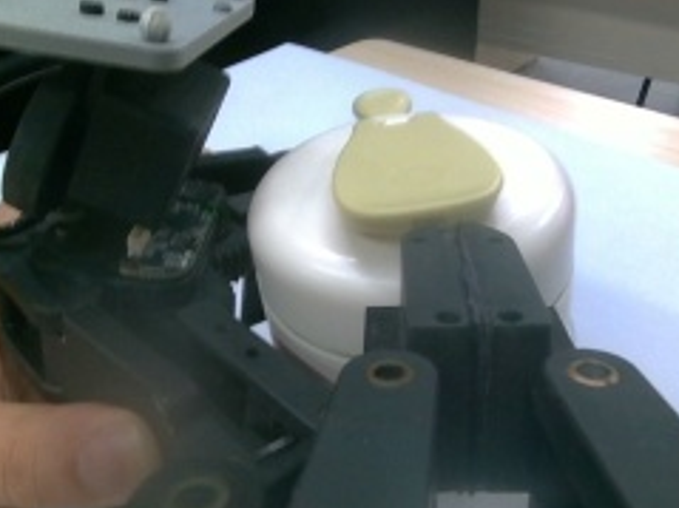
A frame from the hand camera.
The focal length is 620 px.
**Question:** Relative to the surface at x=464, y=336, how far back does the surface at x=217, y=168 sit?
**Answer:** The surface at x=217, y=168 is farther by 12 cm.

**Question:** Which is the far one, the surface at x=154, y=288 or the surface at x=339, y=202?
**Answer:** The surface at x=154, y=288 is deeper.

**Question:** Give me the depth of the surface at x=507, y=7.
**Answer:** It's about 154 cm away.

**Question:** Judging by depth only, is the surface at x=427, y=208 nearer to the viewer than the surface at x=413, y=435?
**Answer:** No.

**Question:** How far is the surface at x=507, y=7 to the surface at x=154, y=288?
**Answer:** Best guess: 161 cm.

